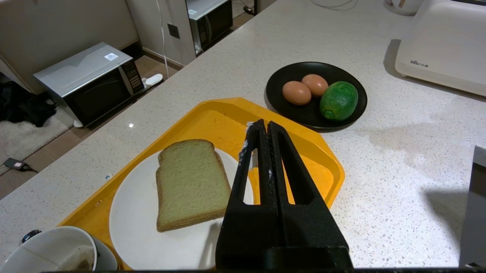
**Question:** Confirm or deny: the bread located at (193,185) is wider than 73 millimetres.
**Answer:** Yes

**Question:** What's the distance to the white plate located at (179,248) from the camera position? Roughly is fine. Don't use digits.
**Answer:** Three hundred fourteen millimetres

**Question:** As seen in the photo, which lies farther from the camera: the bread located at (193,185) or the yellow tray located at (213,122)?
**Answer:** The yellow tray

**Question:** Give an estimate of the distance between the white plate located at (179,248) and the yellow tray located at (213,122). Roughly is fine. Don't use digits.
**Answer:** Two hundred thirty millimetres

